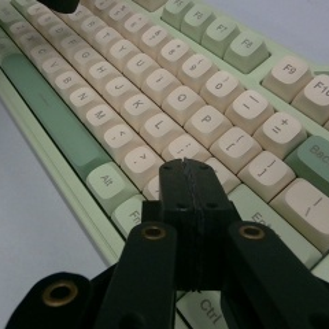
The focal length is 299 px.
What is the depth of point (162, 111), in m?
0.163
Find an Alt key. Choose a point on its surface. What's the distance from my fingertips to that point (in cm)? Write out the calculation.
Where the fingertips would meet: pixel (180, 181), depth ≈ 11.2 cm
Alt key: pixel (106, 181), depth ≈ 14.0 cm
Forward = object depth - fingertip depth = 14.0 - 11.2 = 2.8 cm
Right of the fingertips ≈ -3.3 cm
Down from the fingertips ≈ 0.2 cm
Total distance = √(forward² + right² + down²) = √(2.8² + (-3.3)² + 0.2²) = 4.3 cm
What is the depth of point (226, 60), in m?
0.165
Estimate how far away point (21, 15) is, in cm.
22.6
